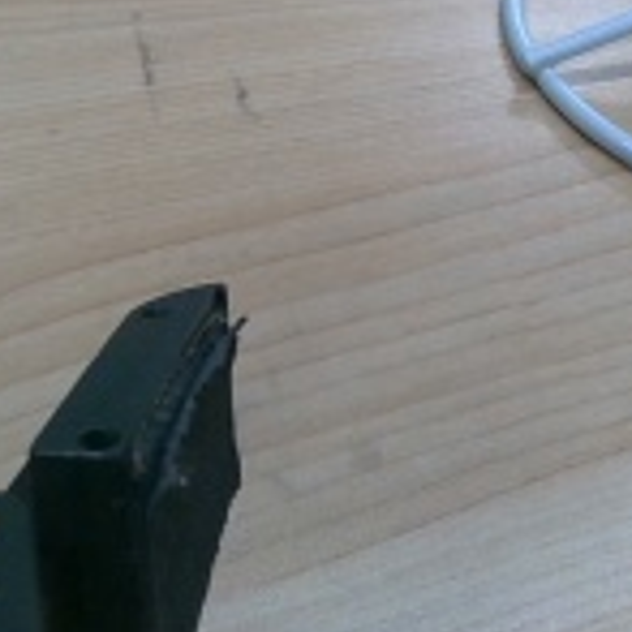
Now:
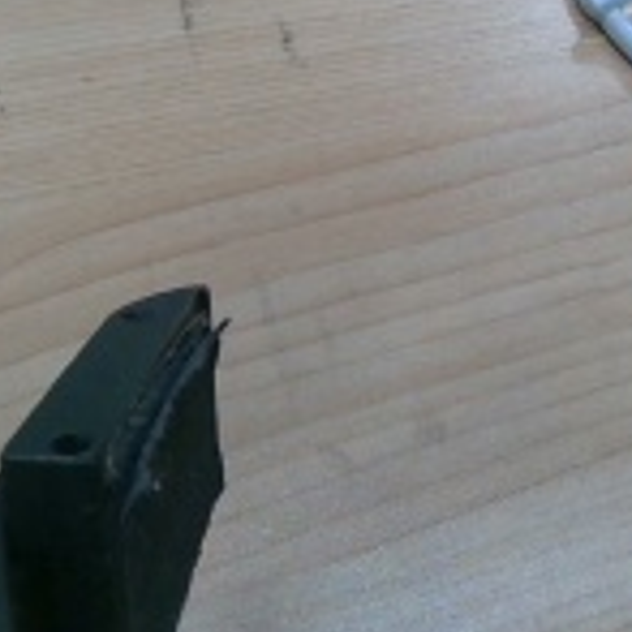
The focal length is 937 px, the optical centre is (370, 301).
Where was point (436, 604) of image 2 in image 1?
[368, 620]
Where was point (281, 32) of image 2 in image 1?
[237, 88]
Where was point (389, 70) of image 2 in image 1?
[336, 124]
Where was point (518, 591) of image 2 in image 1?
[445, 607]
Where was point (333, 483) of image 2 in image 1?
[275, 509]
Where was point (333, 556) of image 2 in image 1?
[273, 577]
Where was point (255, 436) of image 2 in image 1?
hidden
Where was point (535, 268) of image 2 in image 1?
[468, 308]
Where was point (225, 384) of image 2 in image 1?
hidden
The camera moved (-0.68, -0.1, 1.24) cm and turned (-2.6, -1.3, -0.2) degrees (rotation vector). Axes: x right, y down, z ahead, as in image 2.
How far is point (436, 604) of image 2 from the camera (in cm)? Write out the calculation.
Match in image 1: (368, 620)
Lens distortion: small
Corrected for the turn = (368, 620) rotated by (2.6, 1.3, 0.2) degrees = (388, 573)
Shift in x = 388 - 436 = -48 px
Pixels from centre = 388 - 370 = 18 px
Depth = (focal length * move right - pixels from centre * move ahead) / shift = (937 * (-0.68) - 18 * 1.24) / (-48) = (-637.16 - 22.32) / (-48) = -659.48 / (-48) = 13.7 cm
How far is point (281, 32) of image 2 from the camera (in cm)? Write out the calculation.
Match in image 1: (237, 88)
Lens distortion: small
Corrected for the turn = (237, 88) rotated by (2.6, 1.3, 0.2) degrees = (258, 43)
Shift in x = 258 - 281 = -23 px
Pixels from centre = 258 - 370 = -112 px
Depth = (focal length * move right - pixels from centre * move ahead) / shift = (937 * (-0.68) - (-112) * 1.24) / (-23) = (-637.16 - (-138.88)) / (-23) = -498.28 / (-23) = 21.7 cm
